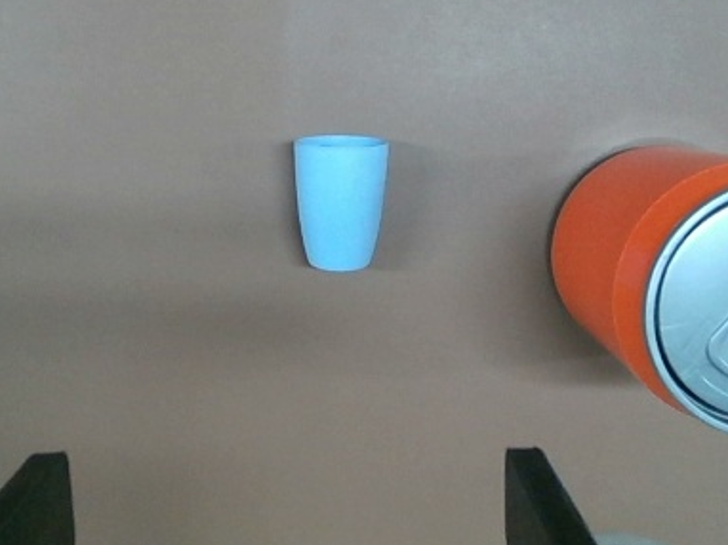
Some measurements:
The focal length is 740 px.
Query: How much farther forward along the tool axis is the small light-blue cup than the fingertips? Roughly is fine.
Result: 44 cm more.
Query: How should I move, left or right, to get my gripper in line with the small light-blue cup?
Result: Pretty sure it's right.
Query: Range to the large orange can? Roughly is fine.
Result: 45 cm or so.
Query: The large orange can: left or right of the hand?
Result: Right.
